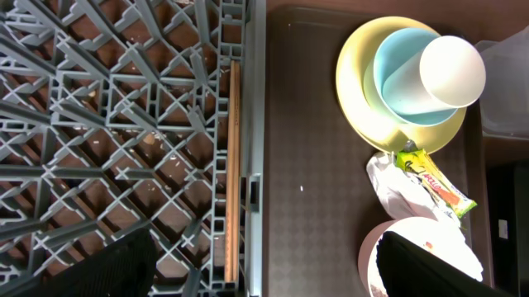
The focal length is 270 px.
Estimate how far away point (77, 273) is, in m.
0.06
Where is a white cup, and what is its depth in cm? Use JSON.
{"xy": [436, 83], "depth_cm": 26.8}
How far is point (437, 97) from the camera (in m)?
0.26
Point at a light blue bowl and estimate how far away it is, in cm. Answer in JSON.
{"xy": [408, 40], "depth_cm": 31.6}
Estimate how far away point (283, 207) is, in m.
0.32
